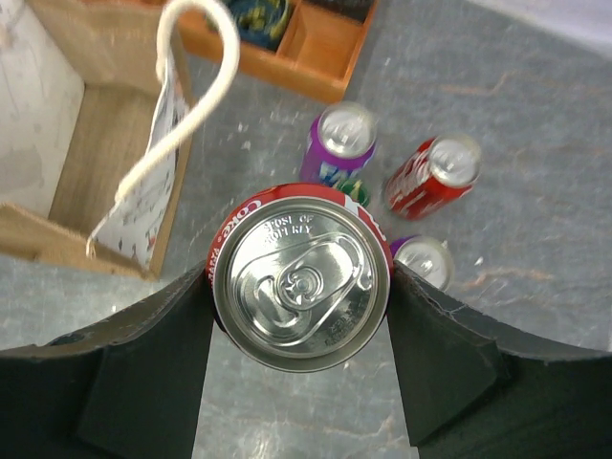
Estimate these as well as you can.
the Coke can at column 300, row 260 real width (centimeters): 6.0
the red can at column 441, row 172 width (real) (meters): 0.059
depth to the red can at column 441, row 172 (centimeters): 34.5
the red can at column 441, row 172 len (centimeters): 11.1
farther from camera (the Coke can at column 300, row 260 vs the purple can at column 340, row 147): purple can
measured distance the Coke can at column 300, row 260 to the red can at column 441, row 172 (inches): 10.5
